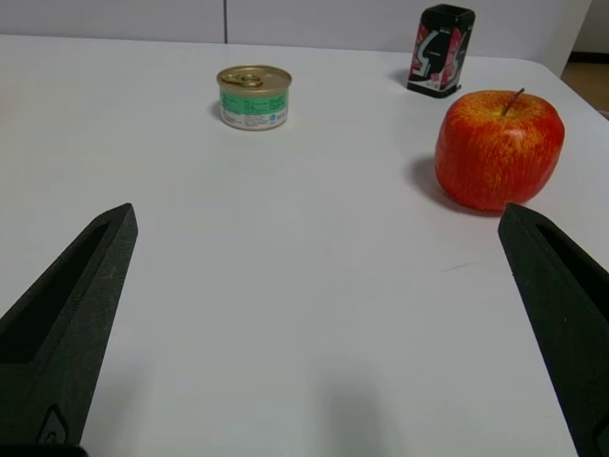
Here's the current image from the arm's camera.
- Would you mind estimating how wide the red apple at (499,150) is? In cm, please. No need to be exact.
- About 7 cm across.
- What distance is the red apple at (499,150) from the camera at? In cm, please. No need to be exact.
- That's 29 cm.
